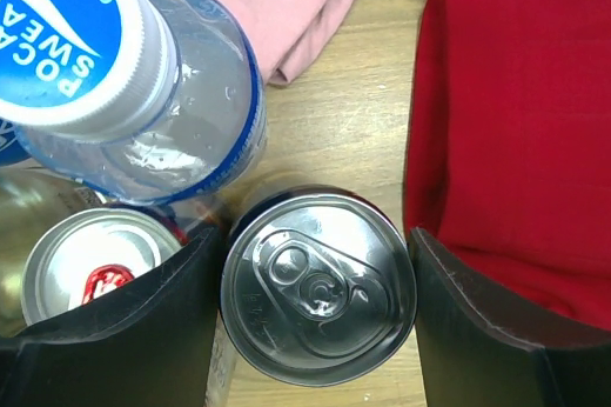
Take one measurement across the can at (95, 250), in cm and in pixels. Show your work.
Physical size: about 4.4 cm
Opposite edges: (22, 287), (157, 220)
Apparent size = sqrt((157 - 22)^2 + (287 - 220)^2) = 151 px
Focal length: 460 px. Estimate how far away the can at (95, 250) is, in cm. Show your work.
Distance = focal length * physical size / apparent size = 460 * 4.4 / 151 = 13.4 cm
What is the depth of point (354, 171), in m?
0.284
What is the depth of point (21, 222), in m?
0.156
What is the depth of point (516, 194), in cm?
25.5
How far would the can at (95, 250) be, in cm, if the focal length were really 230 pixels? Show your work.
Distance = focal length * physical size / apparent size = 230 * 4.4 / 151 = 6.7 cm
